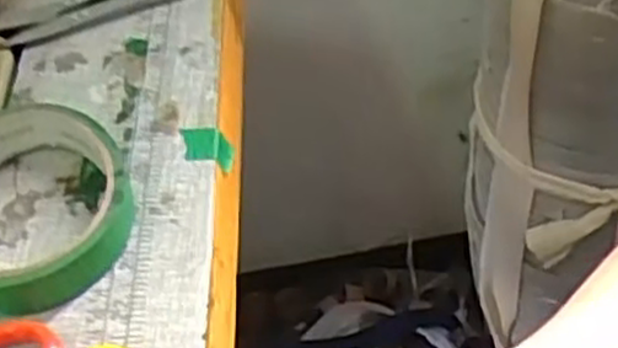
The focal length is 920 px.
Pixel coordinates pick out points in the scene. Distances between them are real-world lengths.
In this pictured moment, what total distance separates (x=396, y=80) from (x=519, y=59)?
0.28 meters

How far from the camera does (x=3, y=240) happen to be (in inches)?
16.05

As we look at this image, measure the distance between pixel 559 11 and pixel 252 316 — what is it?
639 mm

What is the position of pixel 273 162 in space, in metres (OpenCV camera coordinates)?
(-0.038, -0.012, 1.021)

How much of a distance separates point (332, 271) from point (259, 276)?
0.298 ft

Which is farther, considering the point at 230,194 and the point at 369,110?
the point at 369,110

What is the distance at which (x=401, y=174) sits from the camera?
1.07 m

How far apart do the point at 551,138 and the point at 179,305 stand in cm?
42.6

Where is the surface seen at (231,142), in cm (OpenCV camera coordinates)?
(-3.7, -1.5, 45.8)

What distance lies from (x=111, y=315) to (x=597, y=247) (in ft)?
1.75

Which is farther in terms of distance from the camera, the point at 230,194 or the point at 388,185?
the point at 388,185

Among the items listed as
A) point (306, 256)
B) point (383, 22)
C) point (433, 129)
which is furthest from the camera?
point (306, 256)

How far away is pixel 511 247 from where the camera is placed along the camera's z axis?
2.800 feet

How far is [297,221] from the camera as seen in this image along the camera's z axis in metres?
1.10

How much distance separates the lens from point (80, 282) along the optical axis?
1.252 ft

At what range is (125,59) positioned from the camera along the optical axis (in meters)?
0.48

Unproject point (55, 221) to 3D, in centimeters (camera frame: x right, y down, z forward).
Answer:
(-10.9, 2.1, 41.2)

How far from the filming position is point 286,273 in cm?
114.4

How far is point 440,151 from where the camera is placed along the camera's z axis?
105.9cm

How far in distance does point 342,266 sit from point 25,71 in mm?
726

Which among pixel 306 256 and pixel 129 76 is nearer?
pixel 129 76

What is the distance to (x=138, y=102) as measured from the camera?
457 millimetres

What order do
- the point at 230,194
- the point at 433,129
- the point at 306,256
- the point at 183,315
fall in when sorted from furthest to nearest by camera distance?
1. the point at 306,256
2. the point at 433,129
3. the point at 230,194
4. the point at 183,315
